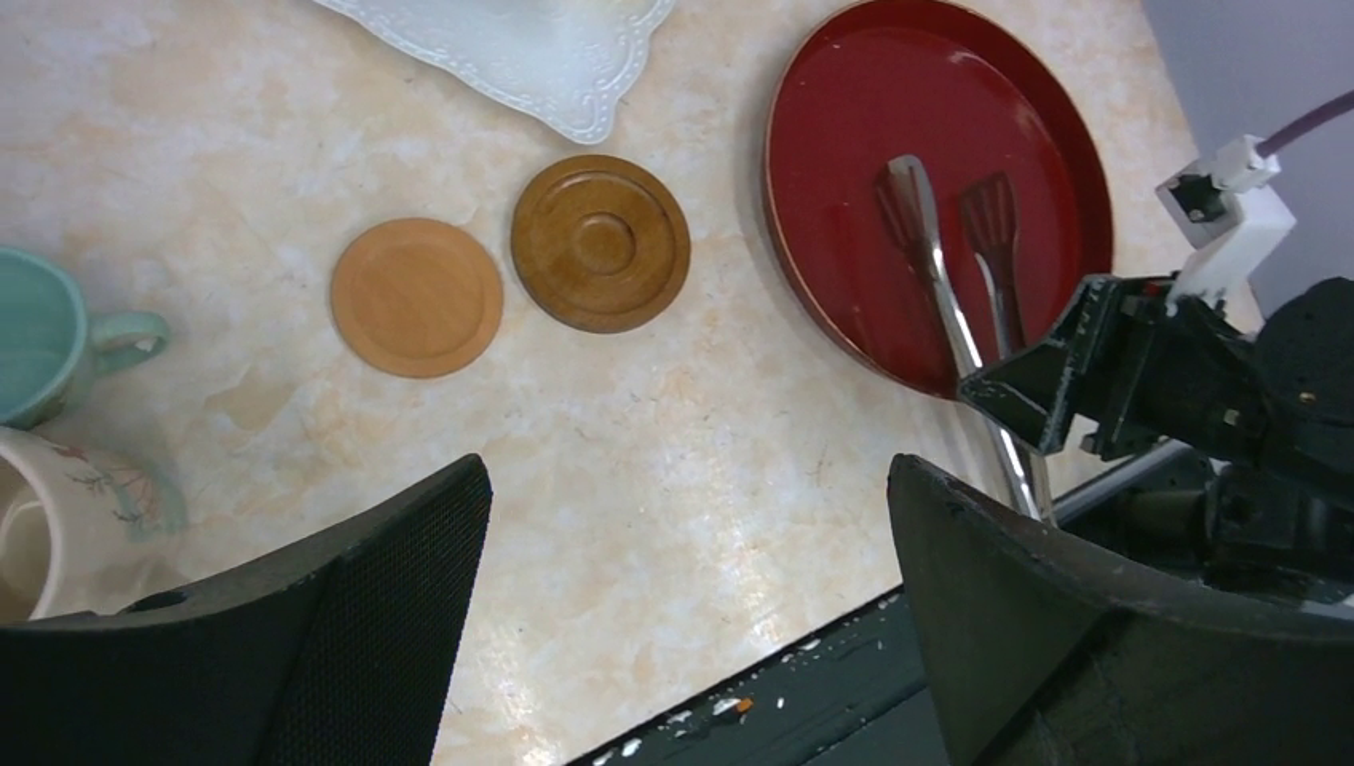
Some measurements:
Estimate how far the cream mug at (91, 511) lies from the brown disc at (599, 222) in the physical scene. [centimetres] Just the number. 27.8
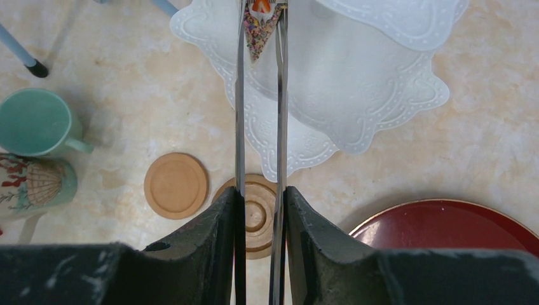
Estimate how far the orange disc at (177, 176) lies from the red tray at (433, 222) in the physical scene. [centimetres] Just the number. 33.6
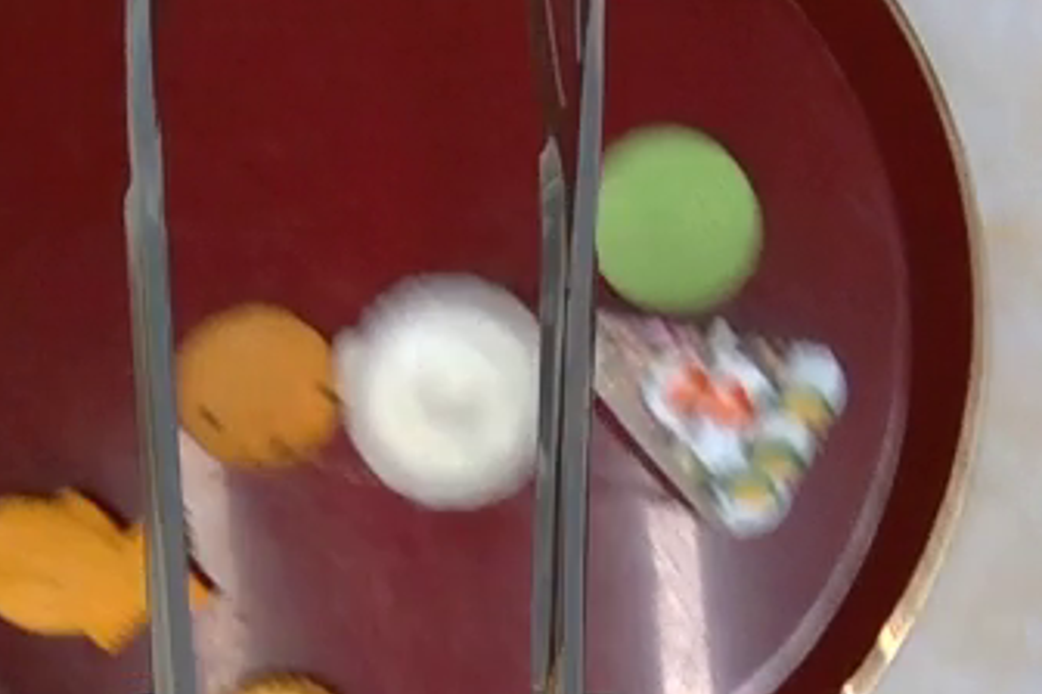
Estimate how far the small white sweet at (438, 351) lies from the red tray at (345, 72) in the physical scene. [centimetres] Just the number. 8.2
